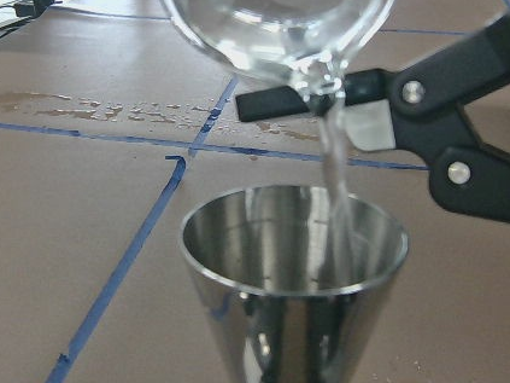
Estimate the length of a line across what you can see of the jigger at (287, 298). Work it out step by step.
True size: about 5.1 cm
Opposite edges: (200, 298), (384, 298)
Size in pixels = 384 - 200 = 184 px
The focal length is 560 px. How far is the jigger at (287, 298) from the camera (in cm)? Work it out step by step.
Distance from the camera = focal length * true size / size in pixels = 560 * 5.1 / 184 = 15.5 cm
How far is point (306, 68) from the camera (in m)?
0.128
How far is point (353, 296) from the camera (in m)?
0.145
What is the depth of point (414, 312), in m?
0.374
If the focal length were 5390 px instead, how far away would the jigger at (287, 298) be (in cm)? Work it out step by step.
Distance from the camera = focal length * true size / size in pixels = 5390 * 5.1 / 184 = 149.4 cm
